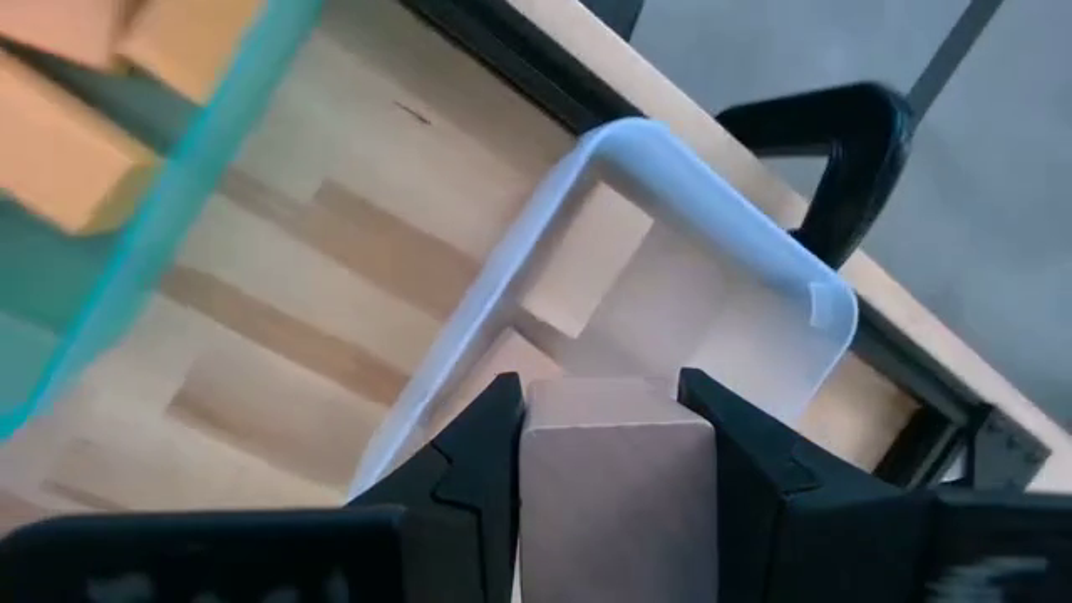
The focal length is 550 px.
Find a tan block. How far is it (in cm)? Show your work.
Position in the image: (612, 479)
Edges: (520, 489), (716, 489)
Apparent span = 716 - 520 = 196 px
Physical span ≈ 2.9 cm
Depth = focal length × physical span / apparent span = 550 × 2.9 / 196 = 8.1 cm
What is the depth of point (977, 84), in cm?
134.8
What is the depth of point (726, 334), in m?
0.271
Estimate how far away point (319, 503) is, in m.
0.239
